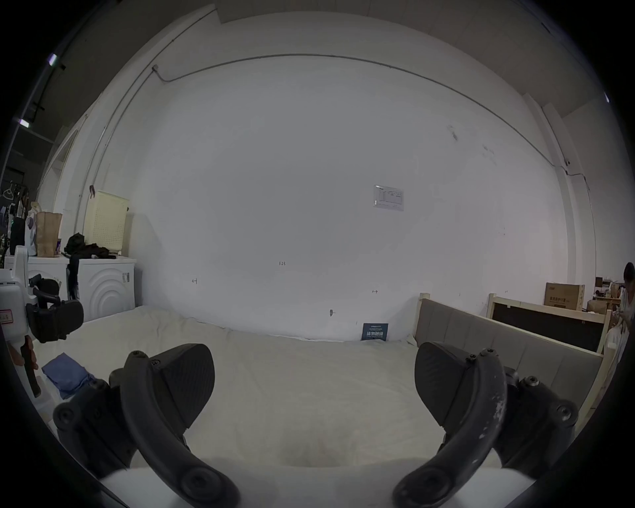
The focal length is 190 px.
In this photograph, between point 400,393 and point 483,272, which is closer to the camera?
point 400,393

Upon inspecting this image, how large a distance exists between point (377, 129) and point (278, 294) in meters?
1.43

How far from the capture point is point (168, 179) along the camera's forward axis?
118.0cm

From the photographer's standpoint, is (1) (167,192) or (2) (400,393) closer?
(2) (400,393)

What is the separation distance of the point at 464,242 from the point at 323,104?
62.75 inches

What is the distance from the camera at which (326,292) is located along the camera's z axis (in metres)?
1.17

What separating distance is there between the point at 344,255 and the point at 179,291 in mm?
1239

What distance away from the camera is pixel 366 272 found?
1.18 meters

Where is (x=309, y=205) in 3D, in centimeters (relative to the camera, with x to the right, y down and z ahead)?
(-5.6, -31.6, 119.1)

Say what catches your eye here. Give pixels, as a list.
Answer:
- grey padded headboard [497, 340]

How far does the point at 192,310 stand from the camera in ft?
3.75

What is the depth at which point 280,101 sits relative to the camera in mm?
1209

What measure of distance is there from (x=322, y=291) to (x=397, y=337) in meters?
0.63

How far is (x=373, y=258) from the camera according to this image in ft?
3.89

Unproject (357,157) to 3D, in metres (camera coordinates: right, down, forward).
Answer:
(0.280, -0.695, 1.208)

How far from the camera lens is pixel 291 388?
1.916 ft

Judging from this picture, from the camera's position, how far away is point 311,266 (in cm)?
117.6
